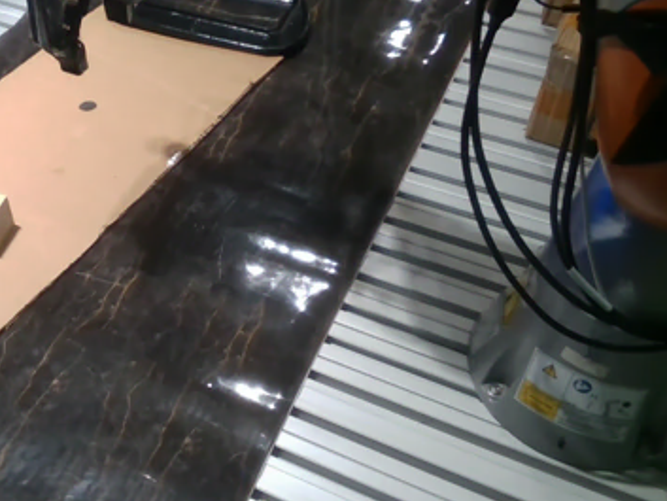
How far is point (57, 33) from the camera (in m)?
0.75
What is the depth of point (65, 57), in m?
0.79
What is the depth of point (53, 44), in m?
0.76
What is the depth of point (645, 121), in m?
0.49
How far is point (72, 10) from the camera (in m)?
0.77
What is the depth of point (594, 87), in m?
0.51
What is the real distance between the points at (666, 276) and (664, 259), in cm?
2.5
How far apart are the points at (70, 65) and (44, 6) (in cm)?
7.6
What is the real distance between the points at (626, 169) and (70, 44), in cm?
47.4
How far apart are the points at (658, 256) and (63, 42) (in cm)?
50.0
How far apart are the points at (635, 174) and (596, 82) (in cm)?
5.8
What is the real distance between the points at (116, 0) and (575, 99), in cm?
46.9
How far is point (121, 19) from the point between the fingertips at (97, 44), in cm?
4.2
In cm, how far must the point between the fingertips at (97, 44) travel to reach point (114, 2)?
4.7
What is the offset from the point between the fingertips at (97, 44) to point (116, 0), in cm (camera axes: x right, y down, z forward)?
1.8, -4.4, 0.7
